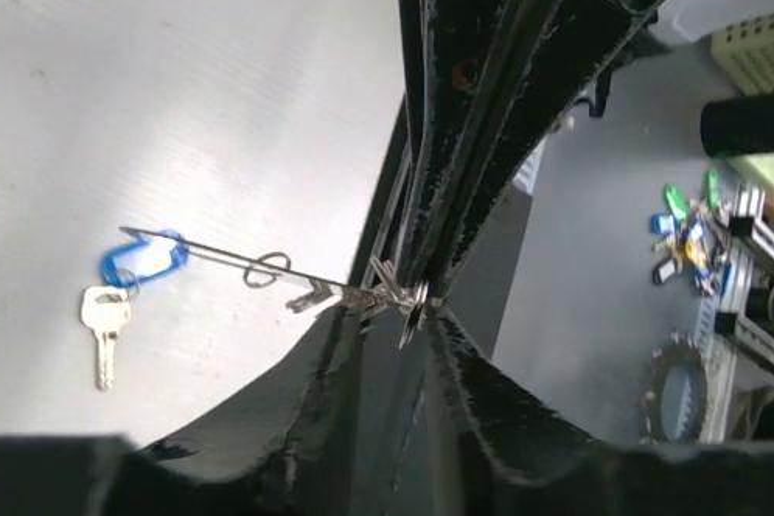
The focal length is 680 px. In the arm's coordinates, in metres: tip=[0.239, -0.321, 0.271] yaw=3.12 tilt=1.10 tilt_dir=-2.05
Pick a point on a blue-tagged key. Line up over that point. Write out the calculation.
Blue-tagged key: at (149, 257)
Where the gripper would land: (69, 291)
Gap right in the image ≈ 0.041 m
Gap up in the image ≈ 0.018 m
Image right, in the arm's axes = (cos(yaw), sin(yaw)) = (cos(3.12), sin(3.12)) = (-1.000, 0.022)
Image up, in the arm's axes = (-sin(yaw), cos(yaw)) = (-0.022, -1.000)
Move = gap right × image right + gap up × image up = 0.041 × (-1.000, 0.022) + 0.018 × (-0.022, -1.000) = (-0.041, -0.017) m
Target = tip + move = (0.239, -0.321) + (-0.041, -0.017) = (0.198, -0.338) m
Distance to move = √((-0.041)² + (-0.017)²) = 0.044 m
Lined up already (within 0.02 m)? 0.044 ≥ 0.02, so no
